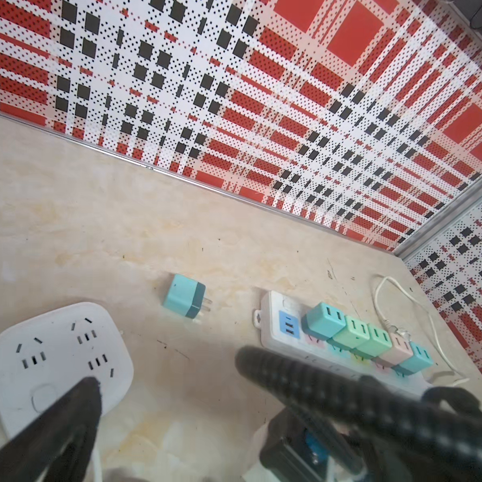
Operator: If the photo is flipped horizontally, on which side of the square white power strip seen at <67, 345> would the blue socket block seen at <324, 322> appear: right or left?
Robot: Left.
Operator: A curtain drawn across the picture starting from the right side would cover which first, the square white power strip or the blue socket block seen at <324, 322>?
Robot: The blue socket block.
Operator: If the square white power strip and the blue socket block seen at <324, 322> were lined up directly in front of the lens without changing how far each is from it, which would stay fully visible, the square white power strip or the blue socket block seen at <324, 322>?
Robot: The square white power strip.
Operator: Would a rule saying the gripper must be to the right of the teal plug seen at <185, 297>, in the camera's view, be satisfied?
Robot: Yes.
Operator: Would a small move of the gripper to the camera's left take it farther from the teal plug?
Robot: No.
